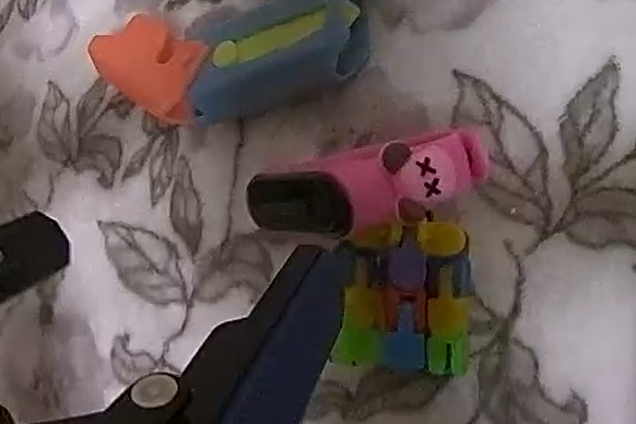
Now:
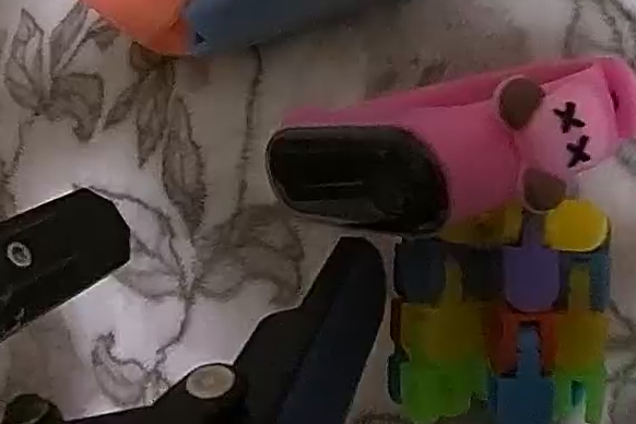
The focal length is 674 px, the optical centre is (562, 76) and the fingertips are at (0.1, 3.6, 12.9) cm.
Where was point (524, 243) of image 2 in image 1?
[403, 246]
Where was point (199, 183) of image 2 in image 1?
[198, 218]
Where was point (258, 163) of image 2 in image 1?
[241, 203]
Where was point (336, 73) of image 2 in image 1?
[297, 139]
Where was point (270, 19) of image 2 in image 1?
[250, 100]
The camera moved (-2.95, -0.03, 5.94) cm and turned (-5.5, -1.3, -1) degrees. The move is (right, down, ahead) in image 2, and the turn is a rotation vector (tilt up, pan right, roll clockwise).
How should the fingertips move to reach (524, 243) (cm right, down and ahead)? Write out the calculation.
Match in image 1: (403, 246)
Lens distortion: too large to triangulate
Estimated depth ≈ 10.0 cm
Right of the camera = (x - centre x) × depth / focal length = (524 - 562) × 10.0 / 674 = -0.6 cm
Down from the camera = (y - centre y) × depth / focal length = (243 - 76) × 10.0 / 674 = 2.5 cm
From the fingertips = (right, down, depth) - fingertips = (-0.6, 2.5, 10.0) - (0.1, 3.6, 12.9) = (-0.7, -1.1, -2.9) cm
Is that point where the fingertips would close? no
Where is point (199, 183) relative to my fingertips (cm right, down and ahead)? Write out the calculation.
Match in image 1: (198, 218)
Lens distortion: too large to triangulate
Estimated depth ≈ 15.5 cm
Right of the camera ≈ -9.4 cm
Down from the camera ≈ 2.8 cm
From the fingertips = (right, down, depth) - fingertips = (-9.4, 2.8, 15.5) - (0.1, 3.6, 12.9) = (-9.5, -0.8, 2.6) cm
Is that point where the fingertips would close? no
